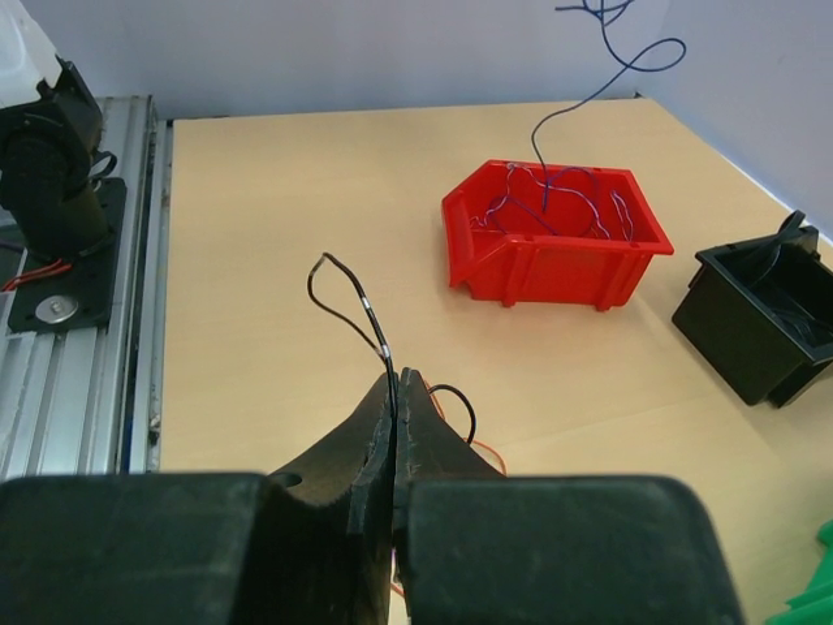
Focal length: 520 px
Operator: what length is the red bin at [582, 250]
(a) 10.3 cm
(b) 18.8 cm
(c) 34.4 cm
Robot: b
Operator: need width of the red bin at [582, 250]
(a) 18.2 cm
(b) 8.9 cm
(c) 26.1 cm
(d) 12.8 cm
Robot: d
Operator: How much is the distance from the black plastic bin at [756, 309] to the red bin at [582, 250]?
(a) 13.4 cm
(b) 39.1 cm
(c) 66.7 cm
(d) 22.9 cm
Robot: a
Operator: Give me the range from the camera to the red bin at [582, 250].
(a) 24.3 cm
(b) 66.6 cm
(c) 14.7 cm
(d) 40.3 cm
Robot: d
